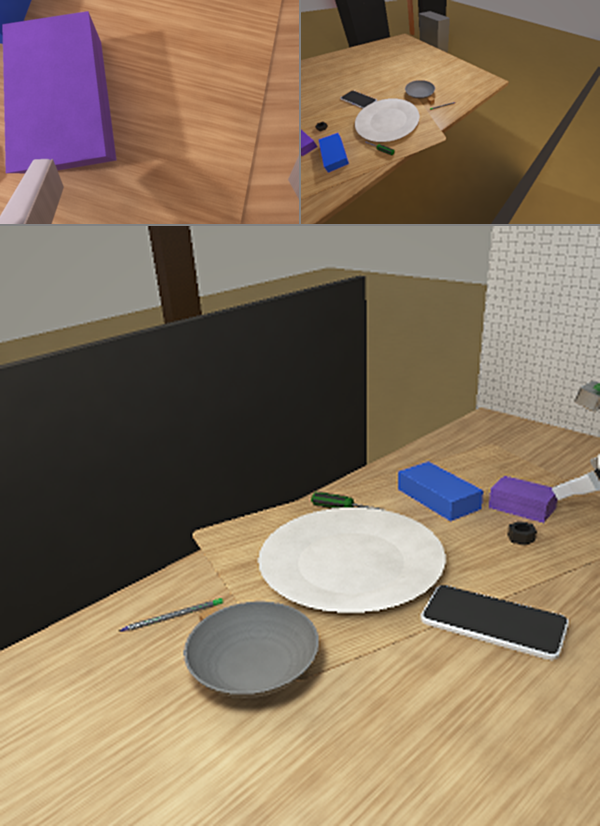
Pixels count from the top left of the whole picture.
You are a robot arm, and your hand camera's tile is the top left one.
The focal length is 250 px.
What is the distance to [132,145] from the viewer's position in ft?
0.502

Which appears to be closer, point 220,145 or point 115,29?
point 220,145

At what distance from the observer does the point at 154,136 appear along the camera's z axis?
15.4 centimetres

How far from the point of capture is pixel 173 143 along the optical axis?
0.501 ft

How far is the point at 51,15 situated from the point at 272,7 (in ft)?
0.515

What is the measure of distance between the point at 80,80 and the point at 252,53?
0.114 m

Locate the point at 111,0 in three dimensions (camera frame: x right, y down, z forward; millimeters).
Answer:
(-27, -81, 180)

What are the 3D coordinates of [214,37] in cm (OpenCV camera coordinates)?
(4.5, -5.1, 17.0)

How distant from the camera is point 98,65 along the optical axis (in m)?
0.143

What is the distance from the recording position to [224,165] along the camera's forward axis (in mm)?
148

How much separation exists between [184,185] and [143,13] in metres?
0.121

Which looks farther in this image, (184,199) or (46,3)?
(46,3)

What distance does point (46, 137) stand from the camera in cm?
12.3

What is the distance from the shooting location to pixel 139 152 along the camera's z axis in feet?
0.498

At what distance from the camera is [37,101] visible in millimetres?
128

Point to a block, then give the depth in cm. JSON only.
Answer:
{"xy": [55, 94], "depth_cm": 12.9}

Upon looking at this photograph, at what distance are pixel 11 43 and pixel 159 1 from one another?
0.102 metres
